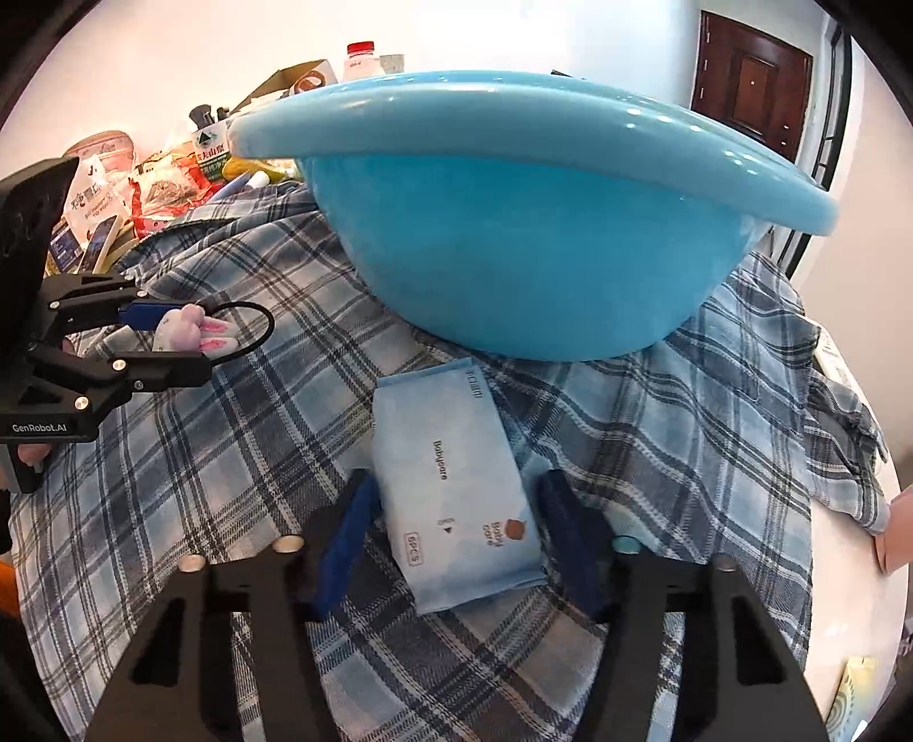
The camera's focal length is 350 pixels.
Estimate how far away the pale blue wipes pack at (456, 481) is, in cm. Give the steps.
True size ≈ 4.4 cm
Edges: (382, 501), (515, 466)
Apparent size = √((515 - 382)² + (501 - 466)²) = 138 px
Depth = focal length × true size / apparent size = 350 × 4.4 / 138 = 11.2 cm
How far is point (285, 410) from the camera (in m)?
0.147
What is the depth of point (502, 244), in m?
0.090
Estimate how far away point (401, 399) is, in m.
0.127
